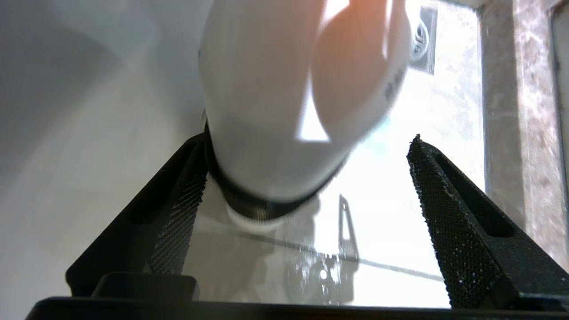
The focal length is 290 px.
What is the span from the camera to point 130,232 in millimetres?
72

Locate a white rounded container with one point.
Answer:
(275, 111)

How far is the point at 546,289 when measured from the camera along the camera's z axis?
0.064 metres

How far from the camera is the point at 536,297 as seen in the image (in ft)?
0.205

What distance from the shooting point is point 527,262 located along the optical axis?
0.227 feet

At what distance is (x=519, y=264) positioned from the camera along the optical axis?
6.9 centimetres

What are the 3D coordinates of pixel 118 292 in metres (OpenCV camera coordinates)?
(-0.033, 0.026, 0.057)

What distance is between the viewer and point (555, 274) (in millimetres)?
67

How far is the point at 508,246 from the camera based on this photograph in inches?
2.88

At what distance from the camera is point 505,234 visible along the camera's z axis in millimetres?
79
